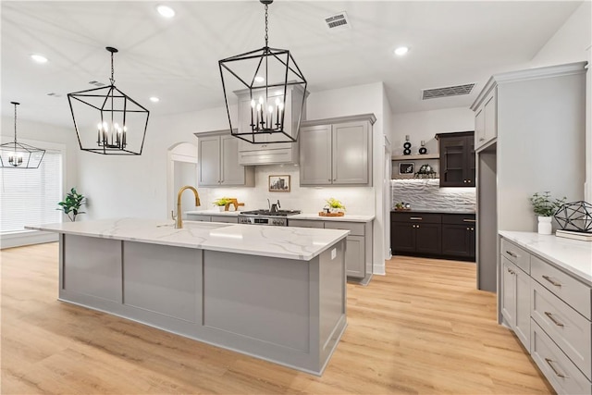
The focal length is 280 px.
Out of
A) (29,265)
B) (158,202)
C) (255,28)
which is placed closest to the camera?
(255,28)

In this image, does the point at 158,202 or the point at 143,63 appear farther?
the point at 158,202

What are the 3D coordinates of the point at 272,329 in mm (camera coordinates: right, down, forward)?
(-178, 997, 2119)

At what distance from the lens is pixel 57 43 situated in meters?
3.15

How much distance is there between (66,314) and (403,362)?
3300 millimetres

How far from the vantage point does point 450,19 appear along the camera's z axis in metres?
2.73

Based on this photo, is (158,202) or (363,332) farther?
(158,202)

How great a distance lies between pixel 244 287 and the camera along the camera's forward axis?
2203 millimetres

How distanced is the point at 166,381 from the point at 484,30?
422 cm

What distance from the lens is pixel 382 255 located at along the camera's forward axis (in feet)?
14.1

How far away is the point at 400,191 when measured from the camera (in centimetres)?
597

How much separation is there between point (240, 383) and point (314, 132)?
11.2 feet

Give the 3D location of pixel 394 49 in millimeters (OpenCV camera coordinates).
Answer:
(1156, -1737, 3299)

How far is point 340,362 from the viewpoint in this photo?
2.11 meters

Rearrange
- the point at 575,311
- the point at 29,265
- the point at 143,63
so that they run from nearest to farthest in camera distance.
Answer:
the point at 575,311, the point at 143,63, the point at 29,265

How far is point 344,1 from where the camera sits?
97.2 inches

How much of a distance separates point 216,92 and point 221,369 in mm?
4168

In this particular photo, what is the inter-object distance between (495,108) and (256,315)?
2.84 meters

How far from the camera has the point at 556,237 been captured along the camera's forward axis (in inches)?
90.5

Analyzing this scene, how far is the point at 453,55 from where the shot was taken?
3.43 metres

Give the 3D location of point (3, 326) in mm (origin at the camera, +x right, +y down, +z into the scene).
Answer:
(-2771, 1217, 2660)

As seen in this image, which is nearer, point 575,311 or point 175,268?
point 575,311

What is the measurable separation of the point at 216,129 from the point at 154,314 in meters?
3.88
